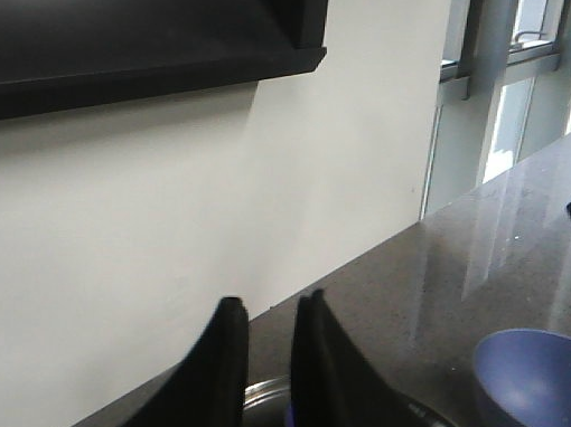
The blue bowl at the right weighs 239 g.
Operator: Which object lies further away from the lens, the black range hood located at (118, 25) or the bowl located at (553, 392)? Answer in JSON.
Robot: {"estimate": "bowl"}
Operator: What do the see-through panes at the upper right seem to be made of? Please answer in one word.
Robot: Glass
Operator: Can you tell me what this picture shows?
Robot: A dark gripper reaches over a round, rimmed object on a dark, shiny counter, with a blue bowl to the right, a pale wall behind and a large black fixture overhead.
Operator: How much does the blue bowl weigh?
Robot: 239 g
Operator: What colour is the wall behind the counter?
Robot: White
